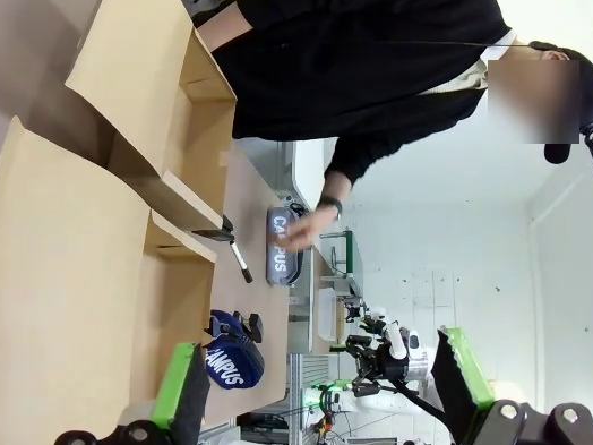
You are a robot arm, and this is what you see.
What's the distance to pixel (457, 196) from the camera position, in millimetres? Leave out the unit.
3551
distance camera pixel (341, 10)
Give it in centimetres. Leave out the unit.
70.0
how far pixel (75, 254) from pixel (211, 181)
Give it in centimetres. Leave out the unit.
34.7
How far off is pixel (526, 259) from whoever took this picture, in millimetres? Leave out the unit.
3343
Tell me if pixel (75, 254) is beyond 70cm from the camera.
no
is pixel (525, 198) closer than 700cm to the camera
yes
